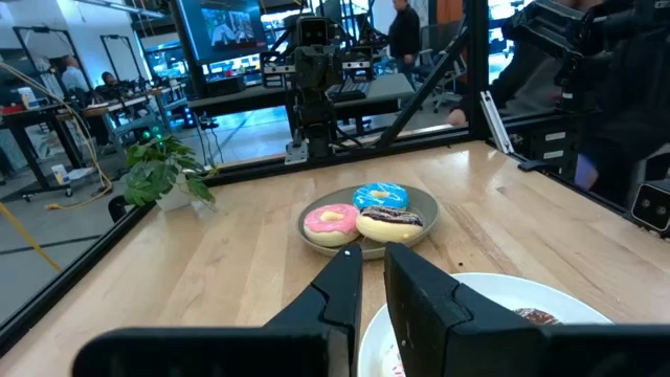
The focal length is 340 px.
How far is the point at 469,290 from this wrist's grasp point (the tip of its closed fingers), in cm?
4.2

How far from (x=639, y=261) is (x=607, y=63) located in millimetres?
577

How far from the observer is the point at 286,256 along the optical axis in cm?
45.2

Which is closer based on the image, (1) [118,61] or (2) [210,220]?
(2) [210,220]

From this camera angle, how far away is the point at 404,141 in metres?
0.80

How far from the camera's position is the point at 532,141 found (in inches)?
31.13

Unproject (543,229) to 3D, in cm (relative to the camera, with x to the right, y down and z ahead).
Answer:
(25.4, 4.7, 41.4)

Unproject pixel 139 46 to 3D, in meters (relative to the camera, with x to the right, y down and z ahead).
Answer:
(-2.716, -1.993, 4.605)

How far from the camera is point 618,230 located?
1.276 feet

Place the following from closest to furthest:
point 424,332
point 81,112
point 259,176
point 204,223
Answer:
point 424,332 → point 204,223 → point 259,176 → point 81,112

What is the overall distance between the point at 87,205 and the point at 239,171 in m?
3.37

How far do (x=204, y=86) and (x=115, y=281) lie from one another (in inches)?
33.96

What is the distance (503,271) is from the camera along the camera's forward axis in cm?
35.7

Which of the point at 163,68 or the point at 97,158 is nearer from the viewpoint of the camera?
the point at 97,158

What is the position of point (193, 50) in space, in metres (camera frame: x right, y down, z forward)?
(-0.467, -0.456, 1.088)

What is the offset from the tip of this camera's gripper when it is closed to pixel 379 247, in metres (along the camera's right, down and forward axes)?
(0.041, 0.049, 0.305)

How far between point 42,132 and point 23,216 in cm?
102.9

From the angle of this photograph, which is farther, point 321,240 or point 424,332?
point 321,240

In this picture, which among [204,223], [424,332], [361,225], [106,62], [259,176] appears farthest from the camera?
[106,62]

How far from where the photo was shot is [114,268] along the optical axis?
1.615 feet

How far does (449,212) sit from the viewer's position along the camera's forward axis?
491 mm

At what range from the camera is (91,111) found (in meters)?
3.81

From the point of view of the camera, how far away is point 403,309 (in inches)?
3.28

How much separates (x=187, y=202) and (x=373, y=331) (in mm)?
483

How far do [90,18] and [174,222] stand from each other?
5.06 m

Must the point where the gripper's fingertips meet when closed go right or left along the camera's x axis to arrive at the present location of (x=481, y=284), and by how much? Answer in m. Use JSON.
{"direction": "right", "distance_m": 0.126}

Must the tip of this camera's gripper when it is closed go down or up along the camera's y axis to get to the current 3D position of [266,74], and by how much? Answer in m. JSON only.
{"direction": "up", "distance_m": 0.196}
